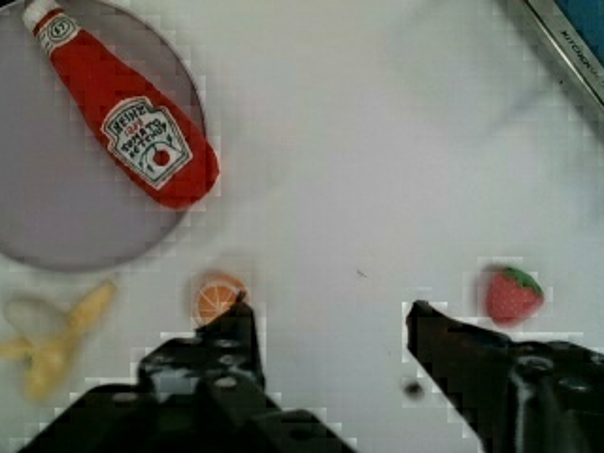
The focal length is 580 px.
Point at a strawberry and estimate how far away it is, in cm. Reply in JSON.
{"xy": [514, 293], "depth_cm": 54.0}
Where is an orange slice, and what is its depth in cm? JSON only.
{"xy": [218, 295], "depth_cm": 54.6}
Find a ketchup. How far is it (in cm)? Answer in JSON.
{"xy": [125, 117], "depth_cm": 46.6}
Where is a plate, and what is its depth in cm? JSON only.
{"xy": [2, 189], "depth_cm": 53.3}
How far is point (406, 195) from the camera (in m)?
0.56
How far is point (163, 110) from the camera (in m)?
0.47
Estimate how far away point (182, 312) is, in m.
0.56
